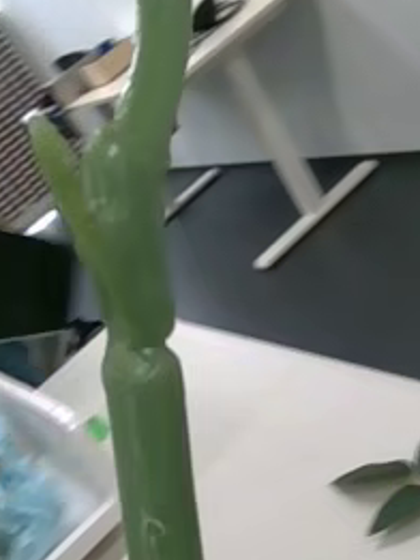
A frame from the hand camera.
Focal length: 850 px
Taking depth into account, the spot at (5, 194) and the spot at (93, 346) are 3.1 m apart.
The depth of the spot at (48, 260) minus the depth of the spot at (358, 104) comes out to -2.6 m.
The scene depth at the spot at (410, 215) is 2.5 m.
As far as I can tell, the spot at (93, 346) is 1.2 m from the camera.
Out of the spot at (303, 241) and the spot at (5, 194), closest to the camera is the spot at (303, 241).
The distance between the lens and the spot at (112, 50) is 3.0 m.
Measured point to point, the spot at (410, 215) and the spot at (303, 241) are 0.4 m apart.
